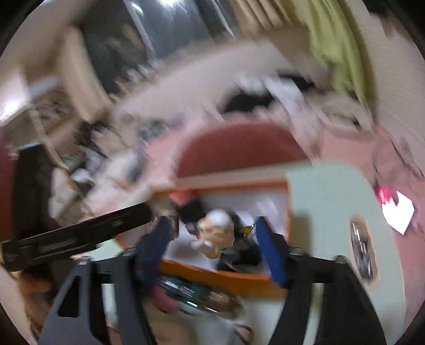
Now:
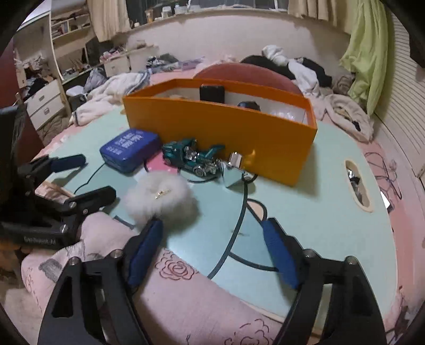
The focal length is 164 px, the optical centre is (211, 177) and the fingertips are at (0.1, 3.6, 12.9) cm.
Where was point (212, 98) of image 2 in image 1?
[190, 211]
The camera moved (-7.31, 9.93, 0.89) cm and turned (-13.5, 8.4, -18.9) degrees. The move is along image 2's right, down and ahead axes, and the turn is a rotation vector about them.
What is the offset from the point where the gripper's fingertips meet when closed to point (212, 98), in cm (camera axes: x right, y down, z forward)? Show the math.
Same point in image 1: (190, 211)
Lens distortion: too large to triangulate
Estimated depth ≈ 23.1 cm
Right of the camera ≈ 0.1 cm
Down from the camera ≈ -12.2 cm
Offset = (right, down, depth) - fingertips = (0.1, -12.2, 23.1) - (0.1, 3.6, 12.9) = (0.0, -15.8, 10.2) cm
Between the fingers? no
